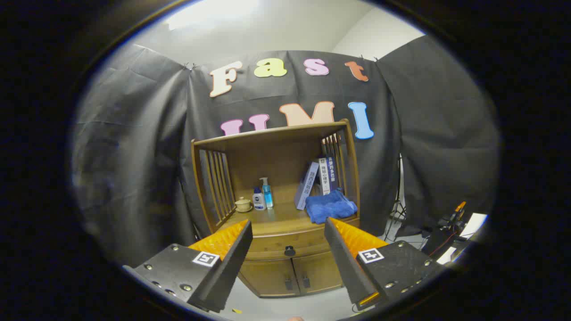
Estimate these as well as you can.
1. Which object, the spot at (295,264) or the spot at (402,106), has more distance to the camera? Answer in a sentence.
The spot at (402,106) is more distant.
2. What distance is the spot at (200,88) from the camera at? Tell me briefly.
Depth: 78.3 centimeters.
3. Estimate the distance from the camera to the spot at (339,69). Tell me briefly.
94.4 centimeters, roughly.
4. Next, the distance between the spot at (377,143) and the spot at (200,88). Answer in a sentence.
I'd say 141.8 centimeters.
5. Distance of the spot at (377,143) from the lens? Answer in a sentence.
I'd say 96.4 centimeters.
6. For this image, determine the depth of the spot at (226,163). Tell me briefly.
Roughly 75.4 centimeters.
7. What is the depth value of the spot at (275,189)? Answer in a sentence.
That's 82.0 centimeters.
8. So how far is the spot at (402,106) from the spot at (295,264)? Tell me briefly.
Estimated: 155.2 centimeters.
